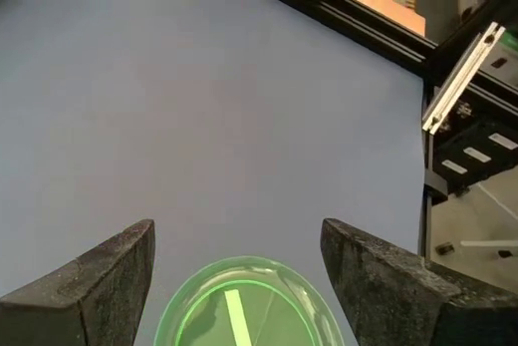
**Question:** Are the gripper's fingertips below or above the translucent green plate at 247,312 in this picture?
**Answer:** Above

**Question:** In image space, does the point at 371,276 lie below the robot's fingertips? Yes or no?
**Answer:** Yes

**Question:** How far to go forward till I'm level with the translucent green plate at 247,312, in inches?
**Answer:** 5 inches

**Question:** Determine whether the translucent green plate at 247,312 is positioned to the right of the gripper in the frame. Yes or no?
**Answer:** Yes

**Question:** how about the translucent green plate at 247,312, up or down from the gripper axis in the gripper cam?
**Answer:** Down

